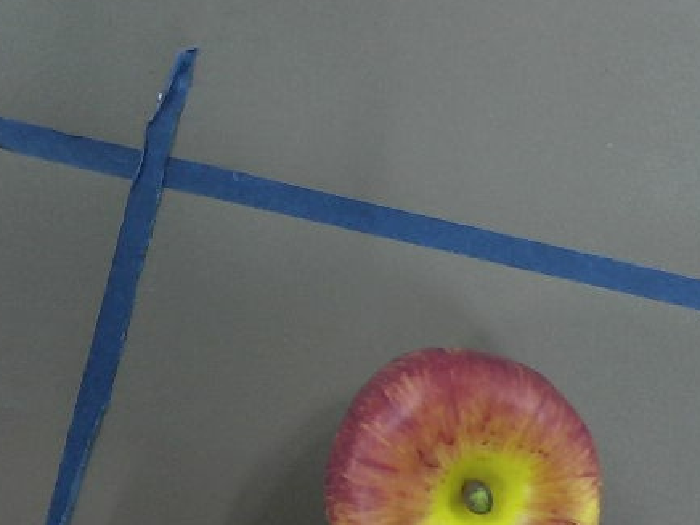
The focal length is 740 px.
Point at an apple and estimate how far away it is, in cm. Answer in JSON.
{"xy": [464, 488], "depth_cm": 17.8}
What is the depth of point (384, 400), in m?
0.178
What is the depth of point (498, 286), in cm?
23.9
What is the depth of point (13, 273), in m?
0.230
